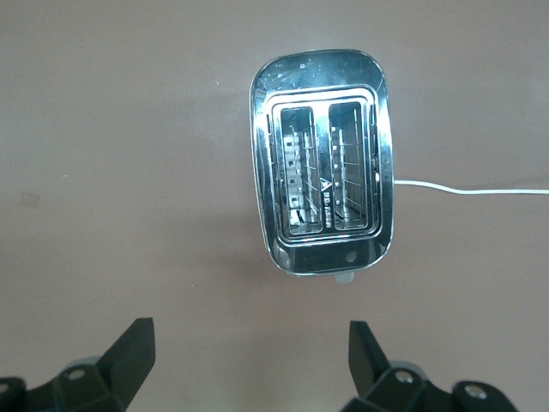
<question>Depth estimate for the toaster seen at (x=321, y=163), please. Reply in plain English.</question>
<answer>Its depth is about 36.8 centimetres.</answer>
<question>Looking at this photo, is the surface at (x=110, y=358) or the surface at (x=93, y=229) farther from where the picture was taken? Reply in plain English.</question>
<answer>The surface at (x=93, y=229) lies farther out.</answer>
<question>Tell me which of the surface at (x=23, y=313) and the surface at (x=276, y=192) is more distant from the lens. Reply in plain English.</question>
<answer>That would be the surface at (x=23, y=313).</answer>
